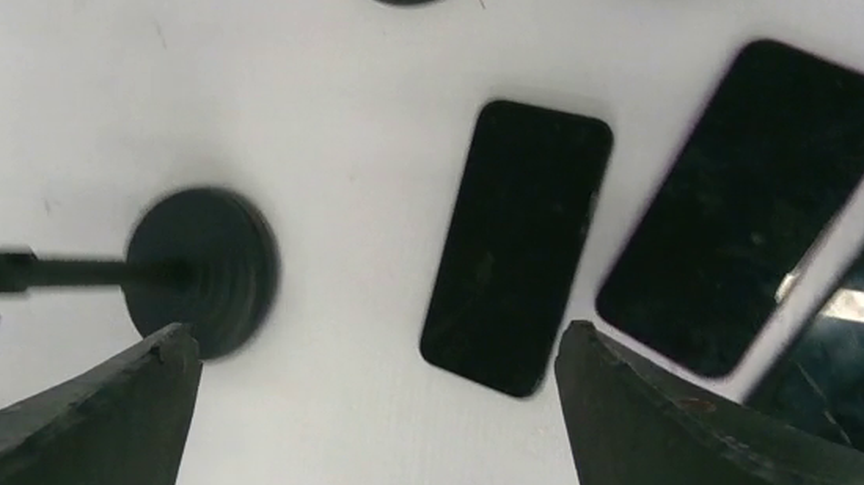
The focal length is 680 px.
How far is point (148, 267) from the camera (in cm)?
42.5
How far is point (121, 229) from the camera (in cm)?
48.3
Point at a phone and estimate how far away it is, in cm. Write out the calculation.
Pixel: (536, 162)
Edges: (476, 382), (551, 110)
Apparent span = √((551 - 476)² + (382 - 110)²) = 282 px
True span ≈ 14.6 cm
Distance from the camera = focal length × true span / apparent span = 680 × 14.6 / 282 = 35.2 cm
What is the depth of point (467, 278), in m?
0.360
